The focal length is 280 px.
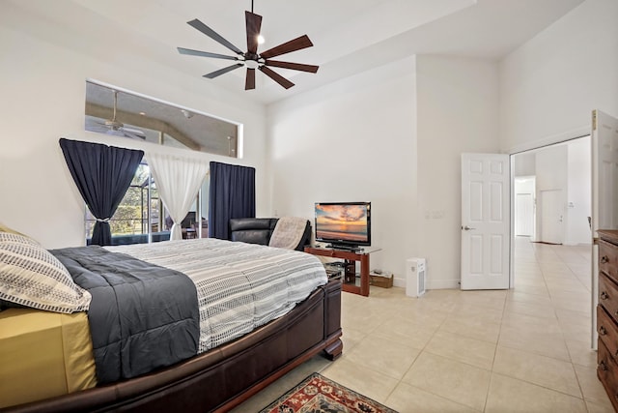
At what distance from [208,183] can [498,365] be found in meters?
4.93

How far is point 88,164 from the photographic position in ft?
12.0

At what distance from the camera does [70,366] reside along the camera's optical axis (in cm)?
107

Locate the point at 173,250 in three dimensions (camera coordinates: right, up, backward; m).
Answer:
(-1.20, -0.39, -2.45)

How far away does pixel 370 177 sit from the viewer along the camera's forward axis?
4.68m

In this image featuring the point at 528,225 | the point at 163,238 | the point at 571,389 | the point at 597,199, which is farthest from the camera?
the point at 528,225

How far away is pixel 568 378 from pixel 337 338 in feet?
5.43

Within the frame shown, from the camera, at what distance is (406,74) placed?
4289 millimetres

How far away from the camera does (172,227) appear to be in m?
4.72

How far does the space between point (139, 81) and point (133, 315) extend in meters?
4.25

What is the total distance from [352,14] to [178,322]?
4.35m

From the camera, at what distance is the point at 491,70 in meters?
4.29

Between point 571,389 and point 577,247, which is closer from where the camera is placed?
point 571,389

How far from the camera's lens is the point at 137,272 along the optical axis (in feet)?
5.17

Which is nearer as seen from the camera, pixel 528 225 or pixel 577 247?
pixel 577 247

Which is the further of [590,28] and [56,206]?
[56,206]

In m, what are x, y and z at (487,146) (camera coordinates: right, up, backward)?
(2.76, 0.93, -4.28)

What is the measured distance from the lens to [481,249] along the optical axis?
4090mm

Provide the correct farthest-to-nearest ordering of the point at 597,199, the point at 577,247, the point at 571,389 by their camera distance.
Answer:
the point at 577,247 → the point at 597,199 → the point at 571,389

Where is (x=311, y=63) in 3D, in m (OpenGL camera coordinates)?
(0.04, 2.34, -4.51)

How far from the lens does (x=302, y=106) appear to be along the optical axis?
18.5 feet

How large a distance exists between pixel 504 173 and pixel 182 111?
5.35 m

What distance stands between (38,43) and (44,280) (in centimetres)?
387
